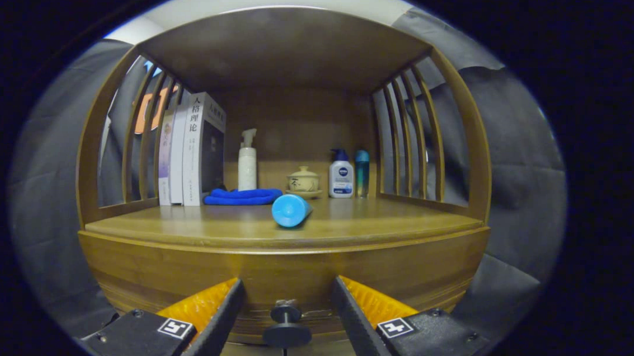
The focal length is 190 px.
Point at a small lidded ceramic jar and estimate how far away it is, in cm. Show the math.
Location: (303, 181)
Opposite edges: (287, 182), (319, 182)
Size in the image = 319 - 287 = 32 px
Physical size ≈ 7.1 cm
Depth = focal length × physical size / size in the image = 190 × 7.1 / 32 = 42.2 cm
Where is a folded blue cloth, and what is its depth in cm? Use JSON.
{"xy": [242, 196], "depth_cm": 34.4}
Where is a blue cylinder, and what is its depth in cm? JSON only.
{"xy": [290, 209], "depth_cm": 17.0}
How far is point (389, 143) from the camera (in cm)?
40.8
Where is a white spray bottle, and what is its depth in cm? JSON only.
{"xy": [247, 161], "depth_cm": 43.1}
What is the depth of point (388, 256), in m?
0.139
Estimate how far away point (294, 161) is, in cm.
47.8
